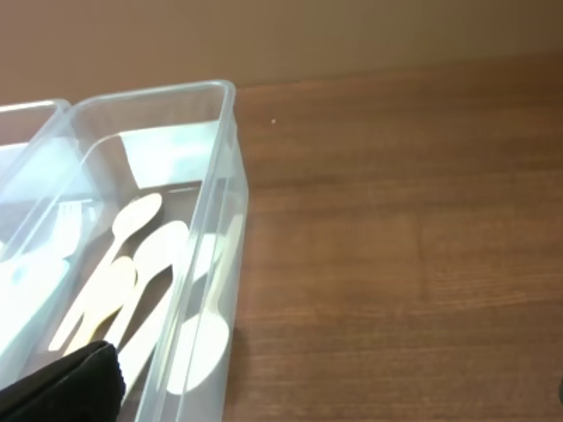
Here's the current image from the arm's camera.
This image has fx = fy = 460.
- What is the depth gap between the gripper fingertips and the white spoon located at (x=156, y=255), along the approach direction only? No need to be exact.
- The approach-axis offset between the TCP and the white spoon located at (x=156, y=255) is 9 in.
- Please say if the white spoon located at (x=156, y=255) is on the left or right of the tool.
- In the photo, the white spoon located at (x=156, y=255) is found to the left of the gripper.
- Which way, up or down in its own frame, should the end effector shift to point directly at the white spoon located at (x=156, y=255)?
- In the end effector's frame, the vertical direction toward the white spoon located at (x=156, y=255) is down.
